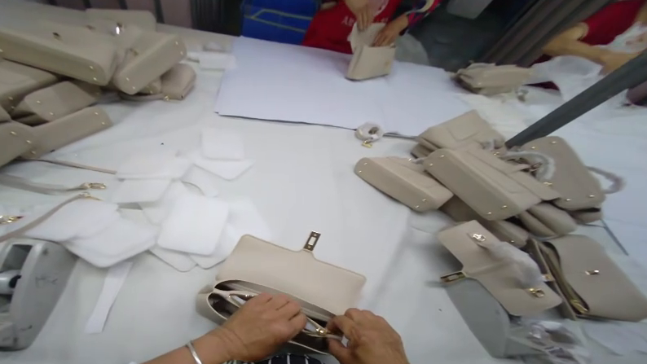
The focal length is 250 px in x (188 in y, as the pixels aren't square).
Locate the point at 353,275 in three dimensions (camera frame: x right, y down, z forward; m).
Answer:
(0.053, 0.215, 0.434)

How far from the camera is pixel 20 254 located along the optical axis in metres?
0.295

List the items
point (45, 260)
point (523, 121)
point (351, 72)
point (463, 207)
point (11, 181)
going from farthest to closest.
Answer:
point (523, 121) > point (351, 72) > point (463, 207) > point (11, 181) > point (45, 260)

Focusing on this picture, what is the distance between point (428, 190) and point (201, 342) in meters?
0.659

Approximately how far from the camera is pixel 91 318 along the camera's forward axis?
31.4cm

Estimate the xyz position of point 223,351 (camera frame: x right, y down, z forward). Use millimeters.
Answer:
(-108, 252, 230)

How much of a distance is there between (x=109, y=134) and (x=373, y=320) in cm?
86.8

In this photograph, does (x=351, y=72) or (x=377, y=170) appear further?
(x=351, y=72)

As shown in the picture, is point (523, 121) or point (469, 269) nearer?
point (469, 269)

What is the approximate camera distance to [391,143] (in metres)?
1.004

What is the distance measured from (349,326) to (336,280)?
0.363ft

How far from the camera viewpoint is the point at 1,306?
24.9 centimetres

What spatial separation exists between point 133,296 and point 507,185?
2.772 feet

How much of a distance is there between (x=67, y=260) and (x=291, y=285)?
1.405ft

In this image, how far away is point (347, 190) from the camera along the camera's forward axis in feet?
2.427

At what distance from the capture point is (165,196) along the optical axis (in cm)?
51.5

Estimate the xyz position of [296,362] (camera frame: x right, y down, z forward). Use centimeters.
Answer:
(-2.9, 30.0, 27.3)

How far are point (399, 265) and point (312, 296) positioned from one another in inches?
12.49

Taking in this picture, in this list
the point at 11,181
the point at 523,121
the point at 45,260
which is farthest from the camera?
the point at 523,121

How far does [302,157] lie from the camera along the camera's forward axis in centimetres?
79.6

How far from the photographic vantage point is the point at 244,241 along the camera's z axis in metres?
0.400

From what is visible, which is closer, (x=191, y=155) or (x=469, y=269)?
(x=469, y=269)

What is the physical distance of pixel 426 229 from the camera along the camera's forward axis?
71.6 centimetres
